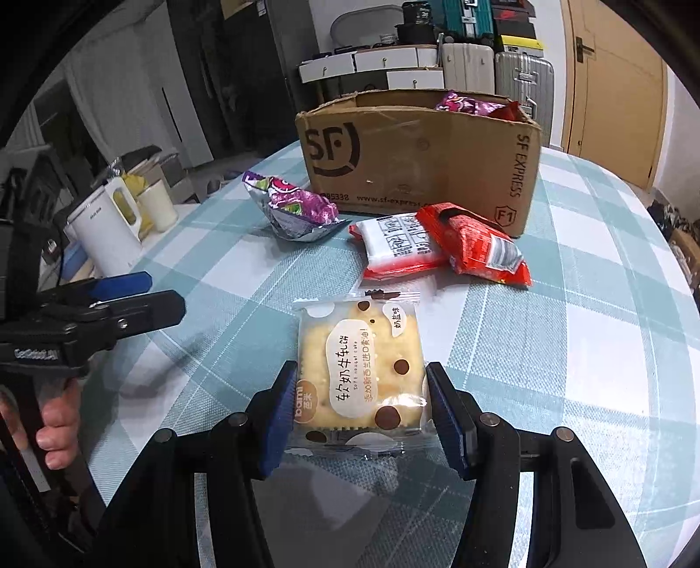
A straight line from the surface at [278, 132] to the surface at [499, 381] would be 2.647 metres long.
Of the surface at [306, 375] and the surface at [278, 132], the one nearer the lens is the surface at [306, 375].
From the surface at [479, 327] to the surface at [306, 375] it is 0.116 metres.
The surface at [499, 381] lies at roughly 0.140 metres from the camera.
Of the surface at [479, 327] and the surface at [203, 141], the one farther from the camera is the surface at [203, 141].
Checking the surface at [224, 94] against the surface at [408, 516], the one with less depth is the surface at [408, 516].
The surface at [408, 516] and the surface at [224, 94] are 3.267 metres apart.
